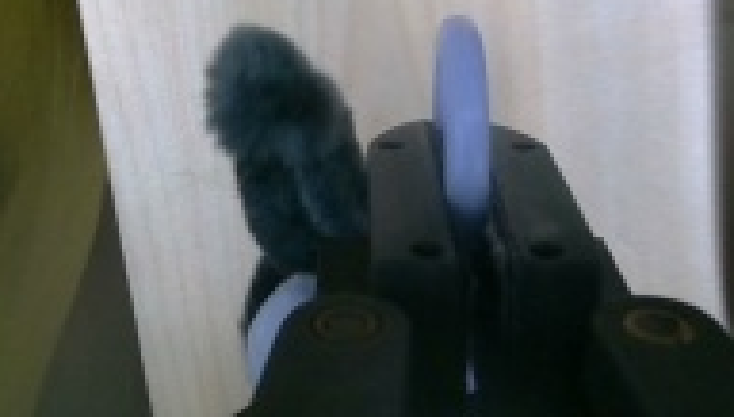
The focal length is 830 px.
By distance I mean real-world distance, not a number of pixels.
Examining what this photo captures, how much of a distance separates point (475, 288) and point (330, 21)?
0.115 meters

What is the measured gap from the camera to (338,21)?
0.189 meters

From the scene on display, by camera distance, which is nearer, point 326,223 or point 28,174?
point 326,223

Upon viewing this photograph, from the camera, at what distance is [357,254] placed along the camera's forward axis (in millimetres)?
89

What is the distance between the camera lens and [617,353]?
0.069 m

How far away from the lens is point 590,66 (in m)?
0.182

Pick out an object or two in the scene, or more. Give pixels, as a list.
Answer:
- pale blue ring (460, 116)

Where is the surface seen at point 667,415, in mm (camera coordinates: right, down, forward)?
(22, 15, 62)

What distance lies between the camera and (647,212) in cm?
19.0

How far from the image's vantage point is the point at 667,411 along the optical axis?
62mm

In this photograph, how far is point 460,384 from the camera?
8.0 cm

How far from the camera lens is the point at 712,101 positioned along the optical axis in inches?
7.08

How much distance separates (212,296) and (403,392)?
158mm

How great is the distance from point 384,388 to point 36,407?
0.285 m

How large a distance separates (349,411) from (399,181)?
0.119ft

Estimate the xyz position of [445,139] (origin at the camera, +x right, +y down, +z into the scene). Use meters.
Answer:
(0.009, -0.008, 0.097)

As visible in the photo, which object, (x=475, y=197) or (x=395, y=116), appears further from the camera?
(x=395, y=116)

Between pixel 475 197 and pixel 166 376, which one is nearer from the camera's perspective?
pixel 475 197
